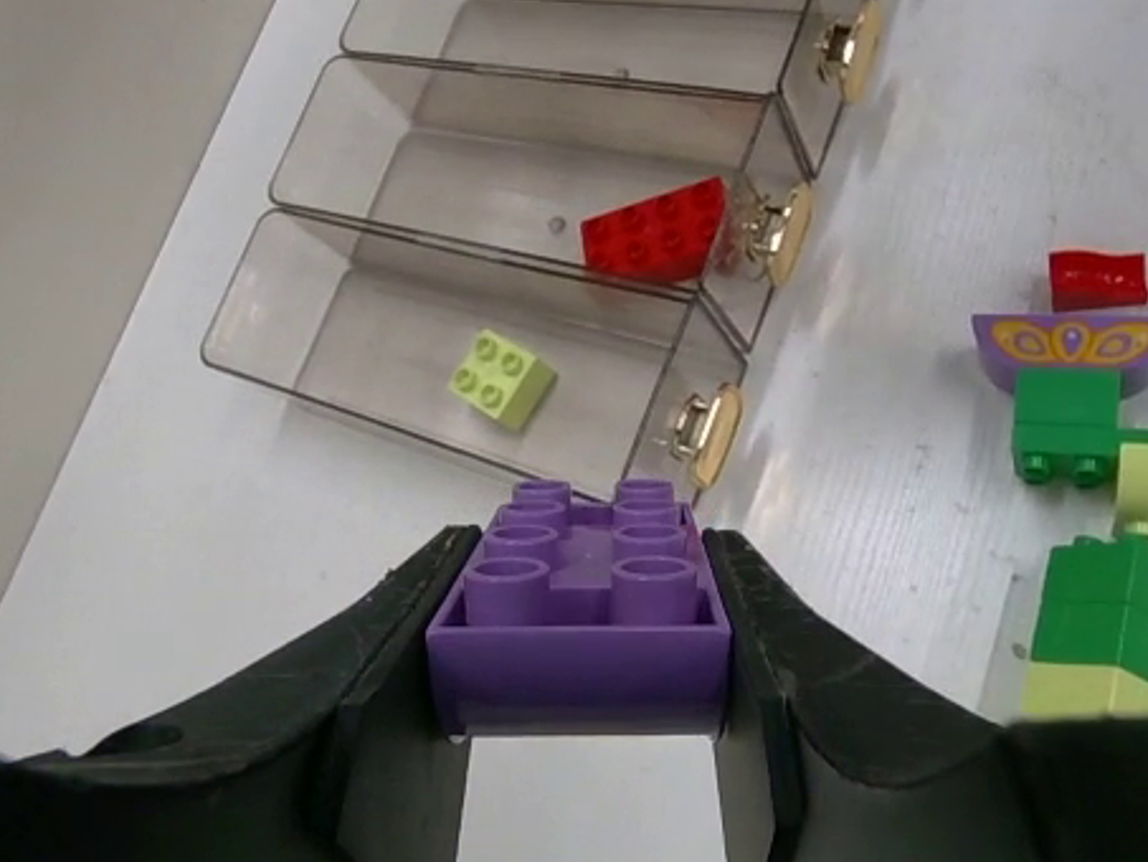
From the camera's perspective, is 'to the left of the gold handle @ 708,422' a wrong description of where the green brick @ 500,379 is? Return JSON.
Answer:
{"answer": "no"}
Asked to hand over the right-hand one of the two as seen in the picture, which would you give, the gold handle or the green brick @ 500,379? Return JSON.
Answer:
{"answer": "the gold handle"}
